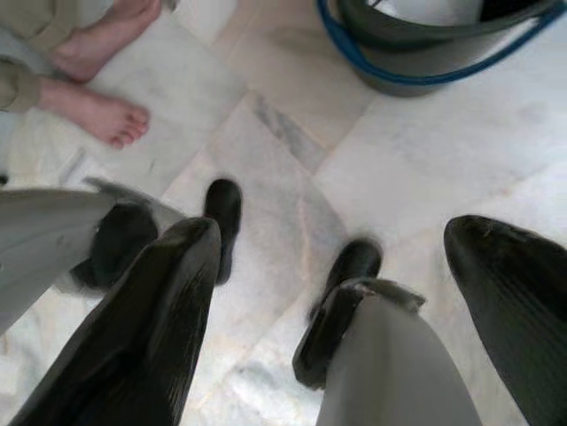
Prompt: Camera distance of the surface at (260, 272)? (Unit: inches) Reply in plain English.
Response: Along the camera's viewing axis, the surface at (260, 272) is 26.2 inches out.

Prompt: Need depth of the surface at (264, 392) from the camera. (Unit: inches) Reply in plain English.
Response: The depth at the surface at (264, 392) is 26.2 inches.

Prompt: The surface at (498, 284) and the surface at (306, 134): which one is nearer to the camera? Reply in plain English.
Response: The surface at (498, 284) and the surface at (306, 134) differ in depth, and the closer of them is the surface at (498, 284).

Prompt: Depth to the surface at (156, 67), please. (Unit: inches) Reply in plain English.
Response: The depth at the surface at (156, 67) is 28.0 inches.

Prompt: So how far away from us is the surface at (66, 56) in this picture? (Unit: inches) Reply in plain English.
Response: The camera sees the surface at (66, 56) at a depth of 26.1 inches.

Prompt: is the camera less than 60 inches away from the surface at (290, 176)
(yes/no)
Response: yes

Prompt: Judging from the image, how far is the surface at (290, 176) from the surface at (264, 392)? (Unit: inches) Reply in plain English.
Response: The surface at (290, 176) and the surface at (264, 392) are 16.1 inches apart.

